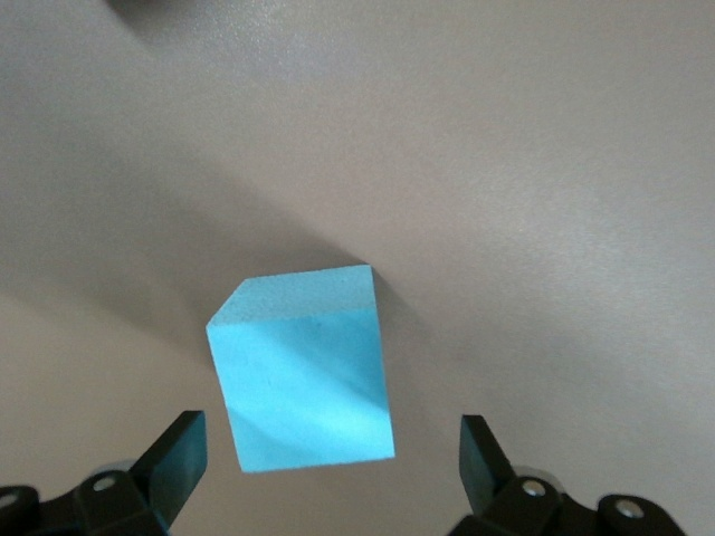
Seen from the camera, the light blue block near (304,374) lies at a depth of 153 mm.
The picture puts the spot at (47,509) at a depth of 101 mm.
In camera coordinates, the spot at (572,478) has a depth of 235 mm.
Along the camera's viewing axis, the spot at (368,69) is 178 mm out.
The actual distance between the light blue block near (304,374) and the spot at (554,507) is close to 86 mm.
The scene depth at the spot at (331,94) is 181 mm.
